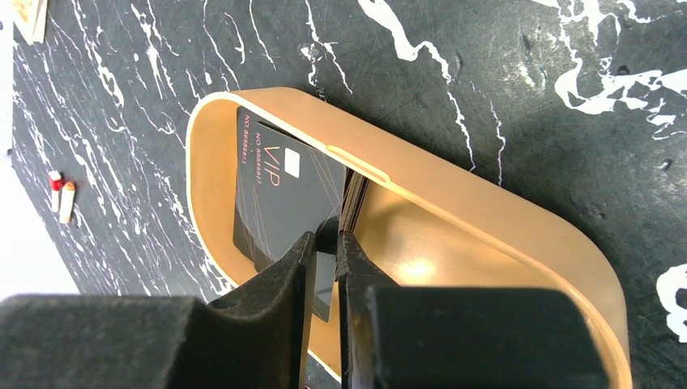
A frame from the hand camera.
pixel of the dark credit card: (276, 195)
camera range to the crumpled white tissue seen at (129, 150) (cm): not in the image
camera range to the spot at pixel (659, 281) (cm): 10.8
